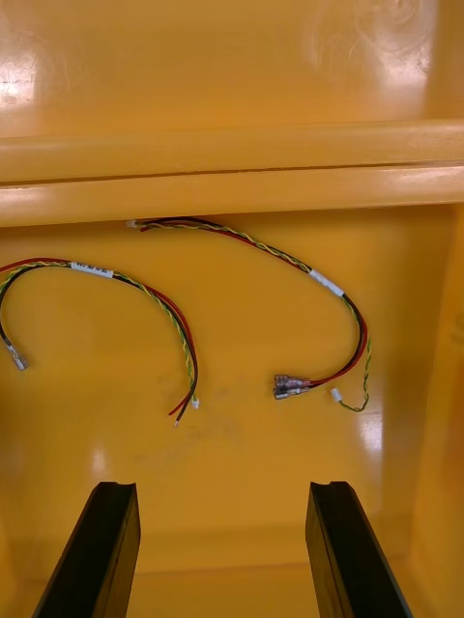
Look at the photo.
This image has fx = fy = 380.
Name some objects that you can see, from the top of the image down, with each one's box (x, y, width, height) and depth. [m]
- yellow plastic bin: [0, 0, 464, 618], 0.142 m
- wire harness: [127, 217, 244, 195], 0.240 m
- wire harness: [0, 258, 199, 168], 0.213 m

